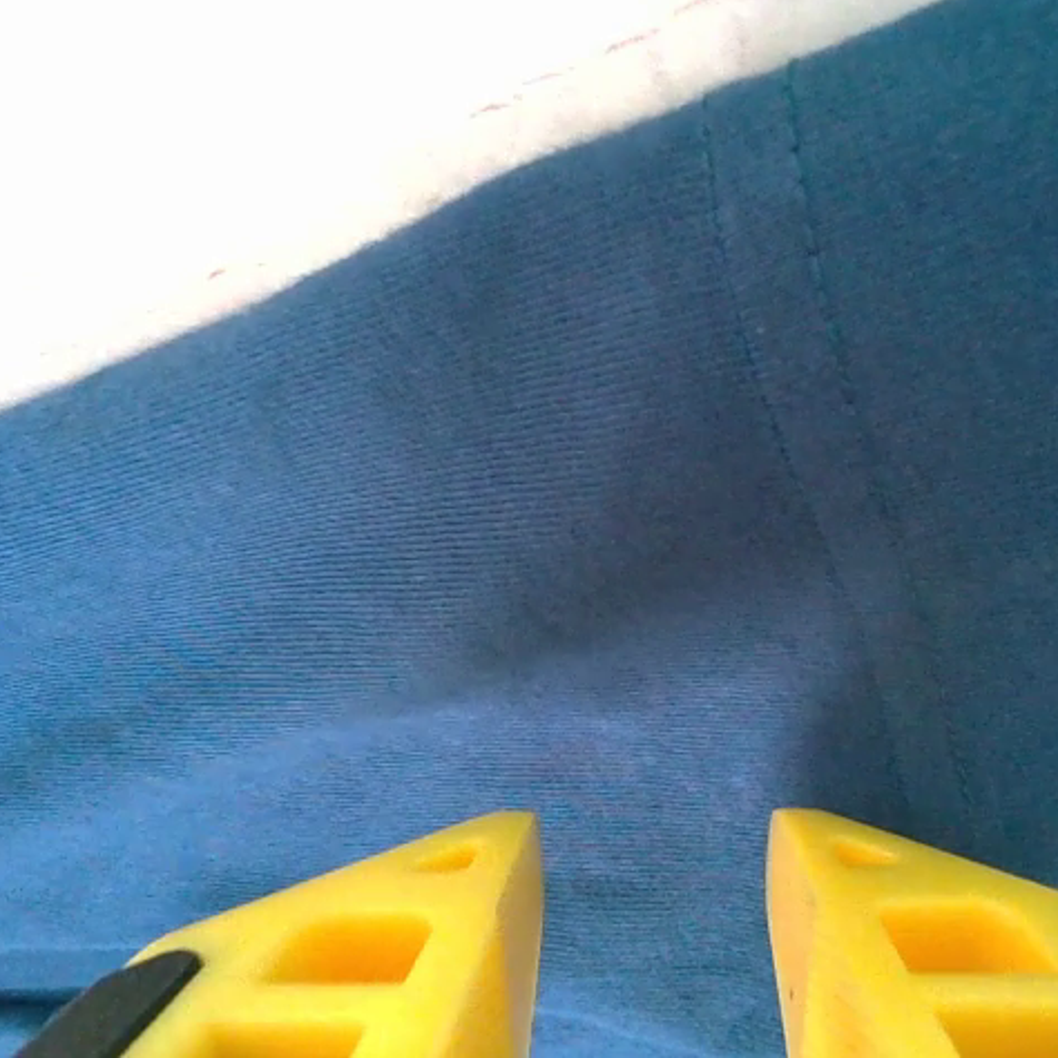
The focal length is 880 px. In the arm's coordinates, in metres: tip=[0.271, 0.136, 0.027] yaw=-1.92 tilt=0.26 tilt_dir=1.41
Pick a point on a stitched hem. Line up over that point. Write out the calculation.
Stitched hem: pixel (960, 389)
Spot straight below the gripper: (678, 767)
Error right in the picture ≈ 0.024 m
Error up in the picture ≈ 0.052 m
Picture right, in the arm's axes = (cos(yaw), sin(yaw)) = (cos(-1.92), sin(-1.92)) = (-0.342, -0.940)
Picture up, in the arm's axes = (-sin(yaw), cos(yaw)) = (0.940, -0.342)
Move = error right × picture right + error up × picture up = 0.024 × (-0.342, -0.940) + 0.052 × (0.940, -0.342) = (0.041, -0.040) m
New position = tip + move = (0.271, 0.136) + (0.041, -0.040) = (0.312, 0.096) m
Distance to move = √(0.041² + (-0.040)²) = 0.057 m
Already lined up (within 0.02 m)? 0.057 ≥ 0.02, so no
